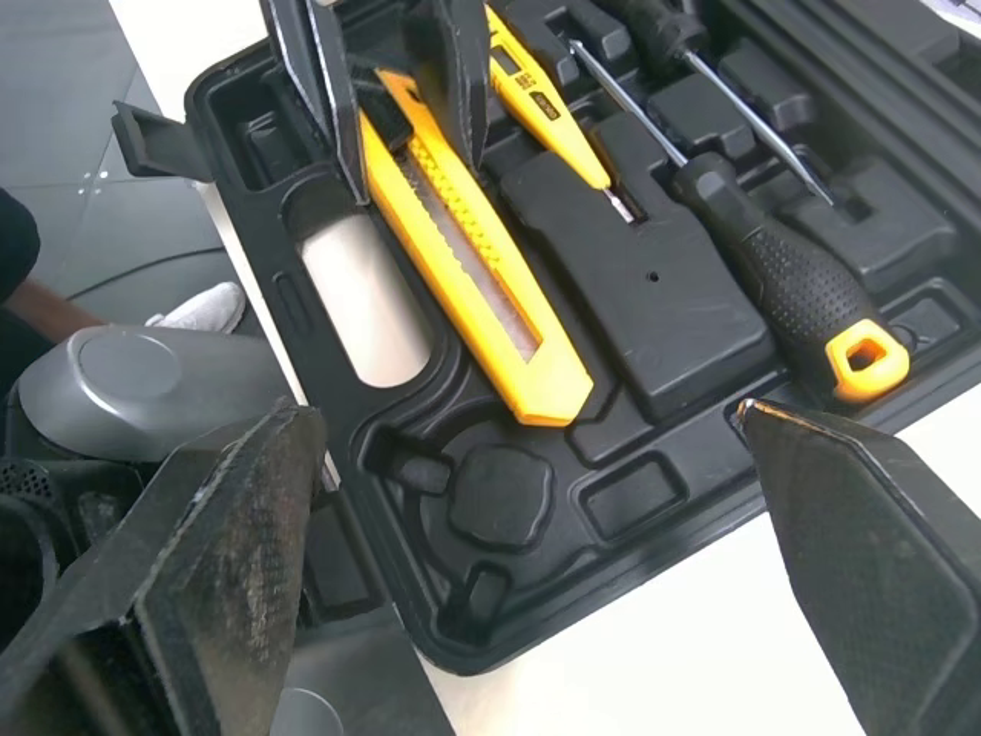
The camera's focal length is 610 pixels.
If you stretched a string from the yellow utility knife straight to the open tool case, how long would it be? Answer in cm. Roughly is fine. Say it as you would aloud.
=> Six centimetres.
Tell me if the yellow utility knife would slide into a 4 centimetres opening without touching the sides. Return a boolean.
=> True
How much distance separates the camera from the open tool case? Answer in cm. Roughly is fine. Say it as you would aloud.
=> Seventeen centimetres.
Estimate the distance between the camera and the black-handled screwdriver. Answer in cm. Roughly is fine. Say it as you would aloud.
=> Sixteen centimetres.
